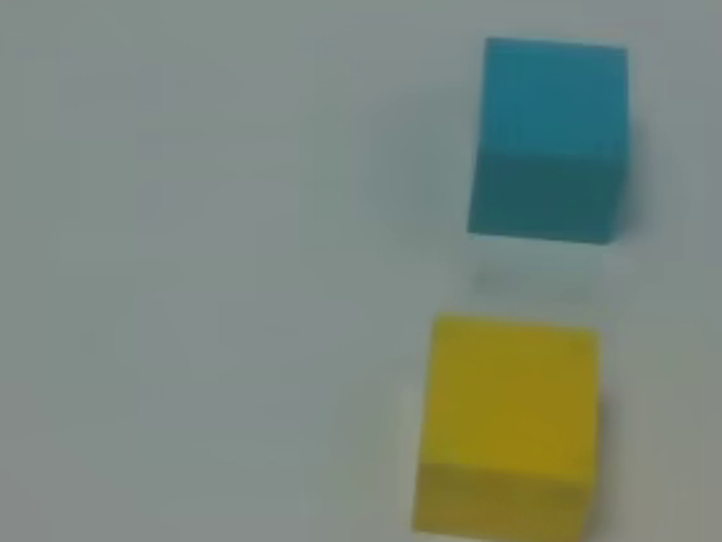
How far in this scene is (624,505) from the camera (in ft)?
1.258

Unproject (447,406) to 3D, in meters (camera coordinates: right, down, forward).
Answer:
(0.020, 0.031, 0.360)

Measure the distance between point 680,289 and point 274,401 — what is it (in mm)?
114

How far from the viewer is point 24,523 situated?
37.6 centimetres

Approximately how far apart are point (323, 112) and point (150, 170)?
0.055 metres

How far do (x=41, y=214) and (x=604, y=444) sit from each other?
16.6cm

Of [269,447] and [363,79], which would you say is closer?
[269,447]

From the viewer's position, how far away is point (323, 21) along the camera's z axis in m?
0.477

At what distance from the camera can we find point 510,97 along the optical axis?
41.3cm

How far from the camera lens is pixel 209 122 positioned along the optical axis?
45.2 cm

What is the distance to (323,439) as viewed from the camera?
391 millimetres

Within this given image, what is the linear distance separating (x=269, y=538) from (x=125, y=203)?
4.37 inches

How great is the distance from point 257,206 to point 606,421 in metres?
0.114

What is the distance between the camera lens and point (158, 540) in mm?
374

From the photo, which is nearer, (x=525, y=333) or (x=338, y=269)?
(x=525, y=333)

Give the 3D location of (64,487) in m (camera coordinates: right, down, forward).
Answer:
(-0.073, 0.053, 0.382)

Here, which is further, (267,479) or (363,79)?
(363,79)

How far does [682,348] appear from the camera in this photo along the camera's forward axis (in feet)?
1.346

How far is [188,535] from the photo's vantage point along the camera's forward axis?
0.375 metres

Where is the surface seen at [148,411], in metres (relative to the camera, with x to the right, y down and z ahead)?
(-0.054, 0.036, 0.395)

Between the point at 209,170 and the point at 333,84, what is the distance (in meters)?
0.049
